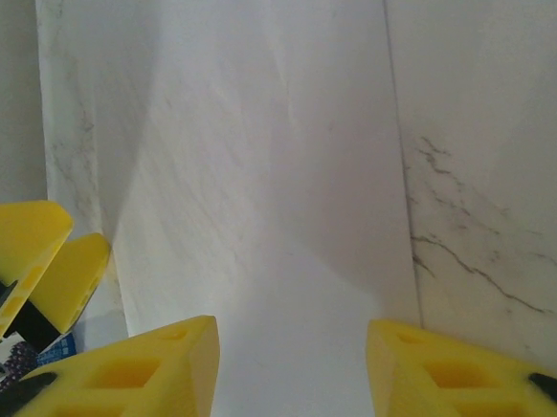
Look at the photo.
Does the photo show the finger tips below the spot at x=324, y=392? No.
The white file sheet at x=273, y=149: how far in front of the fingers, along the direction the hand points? I'd say 3.9 cm.
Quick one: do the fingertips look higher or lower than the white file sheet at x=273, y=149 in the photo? The fingertips are lower in the photo.
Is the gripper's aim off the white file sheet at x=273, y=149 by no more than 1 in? no
